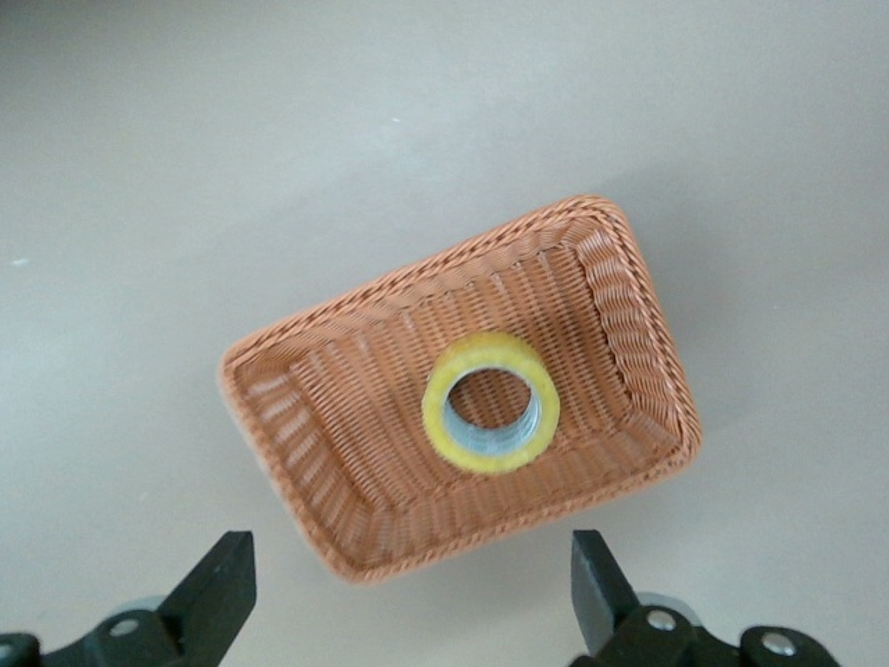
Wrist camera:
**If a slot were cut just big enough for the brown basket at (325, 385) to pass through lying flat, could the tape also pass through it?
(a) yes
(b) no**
a

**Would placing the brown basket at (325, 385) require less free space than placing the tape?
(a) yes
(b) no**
b

